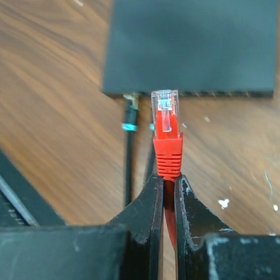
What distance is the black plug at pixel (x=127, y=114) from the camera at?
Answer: Roughly 0.268 m.
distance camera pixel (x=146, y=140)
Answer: Roughly 0.274 m.
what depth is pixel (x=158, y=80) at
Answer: Roughly 0.251 m.
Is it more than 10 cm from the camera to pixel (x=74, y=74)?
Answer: Yes.
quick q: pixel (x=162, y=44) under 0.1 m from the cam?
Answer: No.
